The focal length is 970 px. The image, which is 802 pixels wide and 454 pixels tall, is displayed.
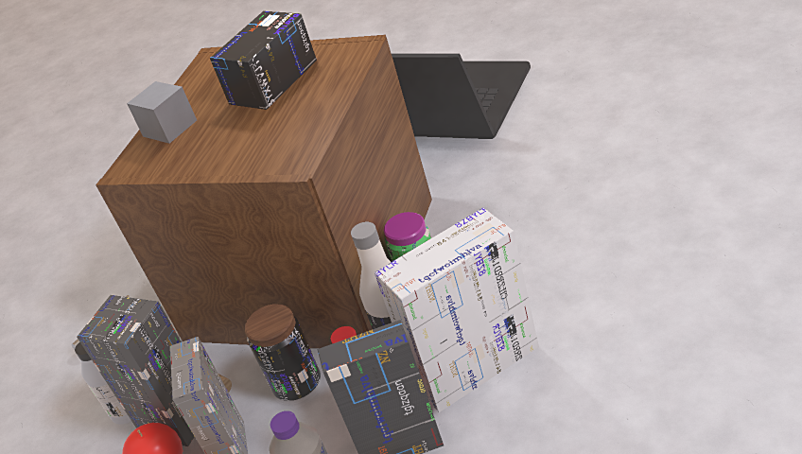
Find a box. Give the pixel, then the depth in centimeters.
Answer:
[205, 400], 110.0 centimeters

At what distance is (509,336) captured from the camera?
3.919ft

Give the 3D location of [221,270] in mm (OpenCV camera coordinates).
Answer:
(-236, 58, 1272)

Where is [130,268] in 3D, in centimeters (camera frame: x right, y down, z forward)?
(-44.2, 6.7, 157.5)

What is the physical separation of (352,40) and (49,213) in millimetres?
740

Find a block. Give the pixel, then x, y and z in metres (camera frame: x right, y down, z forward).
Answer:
(162, 112), at (-0.307, -0.148, 1.240)

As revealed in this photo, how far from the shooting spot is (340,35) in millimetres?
2020

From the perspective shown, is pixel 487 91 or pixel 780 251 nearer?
pixel 780 251

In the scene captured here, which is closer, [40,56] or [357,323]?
[357,323]

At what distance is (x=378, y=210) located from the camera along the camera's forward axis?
1315mm

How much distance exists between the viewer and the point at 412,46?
191.0cm

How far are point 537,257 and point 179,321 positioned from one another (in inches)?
20.35

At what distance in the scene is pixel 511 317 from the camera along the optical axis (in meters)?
1.18

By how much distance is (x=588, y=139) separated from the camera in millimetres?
1543

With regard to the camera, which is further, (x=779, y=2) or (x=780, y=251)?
(x=779, y=2)

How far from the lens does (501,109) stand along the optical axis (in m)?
1.65

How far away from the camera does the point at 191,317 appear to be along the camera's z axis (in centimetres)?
136.1

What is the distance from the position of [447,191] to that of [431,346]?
445 millimetres

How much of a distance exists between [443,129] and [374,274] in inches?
20.91
